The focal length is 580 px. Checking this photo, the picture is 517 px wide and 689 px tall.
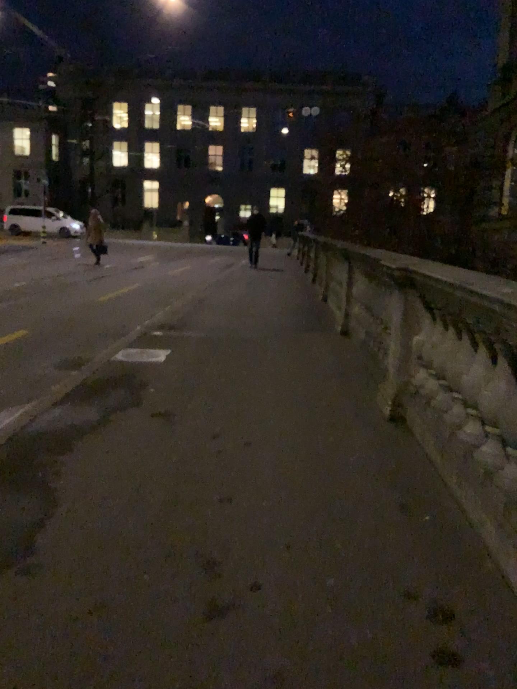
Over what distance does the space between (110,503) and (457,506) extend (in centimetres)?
161

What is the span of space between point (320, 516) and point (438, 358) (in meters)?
1.34

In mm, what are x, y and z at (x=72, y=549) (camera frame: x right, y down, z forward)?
(-752, 864, 2352)

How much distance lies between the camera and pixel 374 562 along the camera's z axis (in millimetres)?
2271

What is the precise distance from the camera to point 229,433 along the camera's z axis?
367cm

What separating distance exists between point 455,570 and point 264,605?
766 mm

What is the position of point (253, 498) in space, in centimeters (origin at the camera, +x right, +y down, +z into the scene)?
(-2, 78, 280)

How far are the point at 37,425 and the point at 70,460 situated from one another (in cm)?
72

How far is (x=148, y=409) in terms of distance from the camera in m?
4.10

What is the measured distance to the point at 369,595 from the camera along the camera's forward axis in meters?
2.08

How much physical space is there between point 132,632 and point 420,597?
3.30 ft

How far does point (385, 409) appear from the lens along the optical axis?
13.1ft

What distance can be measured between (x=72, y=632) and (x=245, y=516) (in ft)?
3.07

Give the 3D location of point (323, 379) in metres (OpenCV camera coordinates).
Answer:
(0.56, 0.36, 4.95)

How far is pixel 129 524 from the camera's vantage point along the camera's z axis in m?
2.54

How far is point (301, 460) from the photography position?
10.7ft

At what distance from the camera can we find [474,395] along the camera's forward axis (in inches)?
108

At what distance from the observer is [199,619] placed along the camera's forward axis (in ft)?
6.36
